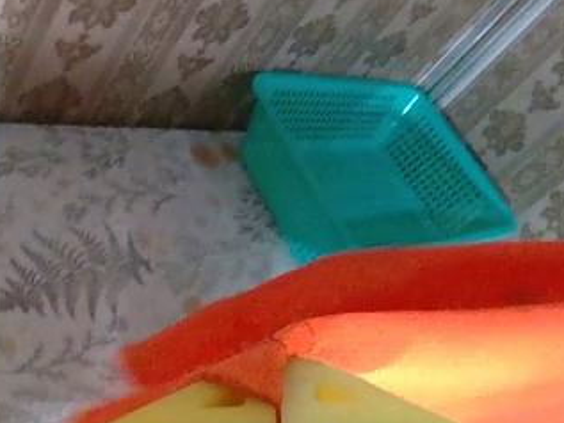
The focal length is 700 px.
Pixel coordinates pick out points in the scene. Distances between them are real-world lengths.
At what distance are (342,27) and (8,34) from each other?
1.285 ft

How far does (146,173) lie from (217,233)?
101mm

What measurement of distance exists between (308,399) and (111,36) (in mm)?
629

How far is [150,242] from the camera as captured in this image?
0.693 m

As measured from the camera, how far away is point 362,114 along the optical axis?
972mm

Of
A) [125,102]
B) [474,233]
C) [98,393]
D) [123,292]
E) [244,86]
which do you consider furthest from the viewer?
[474,233]

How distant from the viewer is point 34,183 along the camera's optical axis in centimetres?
65.2

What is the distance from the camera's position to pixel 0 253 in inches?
23.20

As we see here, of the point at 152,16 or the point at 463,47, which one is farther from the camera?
the point at 463,47

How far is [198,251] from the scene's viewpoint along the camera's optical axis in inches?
28.41

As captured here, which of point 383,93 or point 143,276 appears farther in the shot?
point 383,93

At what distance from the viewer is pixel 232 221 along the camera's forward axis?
778 millimetres

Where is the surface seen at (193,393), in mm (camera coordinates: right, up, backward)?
(-10, -21, -83)

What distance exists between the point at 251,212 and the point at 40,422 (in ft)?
1.152

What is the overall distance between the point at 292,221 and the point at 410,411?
704 millimetres

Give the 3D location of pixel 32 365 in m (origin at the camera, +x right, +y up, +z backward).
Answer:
(-0.195, -0.120, -0.550)

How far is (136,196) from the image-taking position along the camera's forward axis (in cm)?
71.7

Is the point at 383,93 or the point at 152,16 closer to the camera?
the point at 152,16

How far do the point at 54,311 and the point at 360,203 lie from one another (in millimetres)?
466

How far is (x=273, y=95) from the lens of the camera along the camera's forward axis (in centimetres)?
81.0

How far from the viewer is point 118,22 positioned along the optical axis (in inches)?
25.40

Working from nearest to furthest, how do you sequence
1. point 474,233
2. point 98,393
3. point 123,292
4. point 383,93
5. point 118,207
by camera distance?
point 98,393
point 123,292
point 118,207
point 474,233
point 383,93

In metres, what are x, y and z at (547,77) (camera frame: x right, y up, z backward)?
(0.354, 0.180, -0.917)
